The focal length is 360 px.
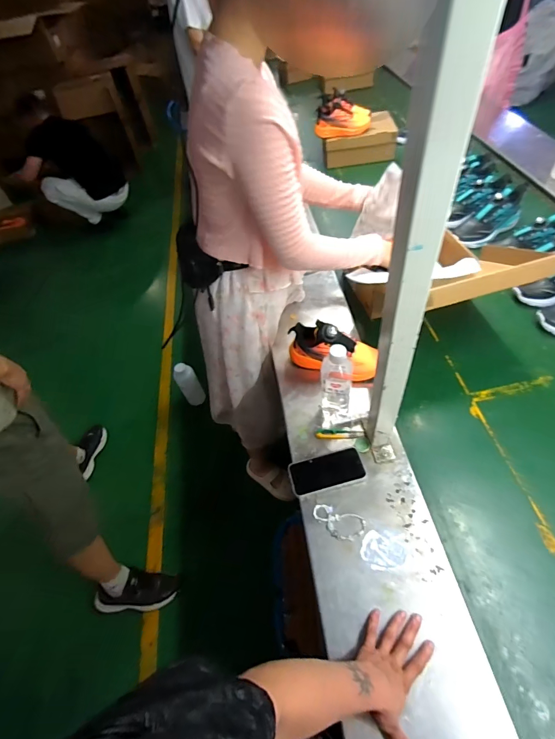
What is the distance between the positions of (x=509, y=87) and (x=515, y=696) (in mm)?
2250

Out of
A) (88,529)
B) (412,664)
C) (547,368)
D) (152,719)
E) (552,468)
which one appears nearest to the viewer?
(152,719)

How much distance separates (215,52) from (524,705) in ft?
3.666

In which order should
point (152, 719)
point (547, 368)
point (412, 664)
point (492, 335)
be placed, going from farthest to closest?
point (492, 335)
point (547, 368)
point (412, 664)
point (152, 719)

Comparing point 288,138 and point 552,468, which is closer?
point 288,138

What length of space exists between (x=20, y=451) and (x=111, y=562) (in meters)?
0.469

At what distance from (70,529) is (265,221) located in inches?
42.81

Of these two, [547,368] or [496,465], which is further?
[547,368]

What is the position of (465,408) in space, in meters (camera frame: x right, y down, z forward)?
(0.424, 0.088, 0.816)

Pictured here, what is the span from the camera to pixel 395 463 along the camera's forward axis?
2.413ft

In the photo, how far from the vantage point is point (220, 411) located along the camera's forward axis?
1231mm

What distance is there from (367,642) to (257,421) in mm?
775

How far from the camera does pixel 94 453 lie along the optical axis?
1.583m

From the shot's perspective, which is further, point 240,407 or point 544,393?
point 240,407

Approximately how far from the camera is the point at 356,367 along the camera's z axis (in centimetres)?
82.7

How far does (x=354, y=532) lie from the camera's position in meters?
0.668

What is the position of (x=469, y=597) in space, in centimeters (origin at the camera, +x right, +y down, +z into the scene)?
(32.2, 38.3, 60.6)

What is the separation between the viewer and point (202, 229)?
32.35 inches

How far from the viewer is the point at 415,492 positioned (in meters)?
0.700

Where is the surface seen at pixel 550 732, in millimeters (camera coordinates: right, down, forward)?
(381, 508, 505)

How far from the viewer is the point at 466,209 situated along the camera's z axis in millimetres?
1161

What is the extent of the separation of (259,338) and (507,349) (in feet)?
2.089

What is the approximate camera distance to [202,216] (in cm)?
79.4
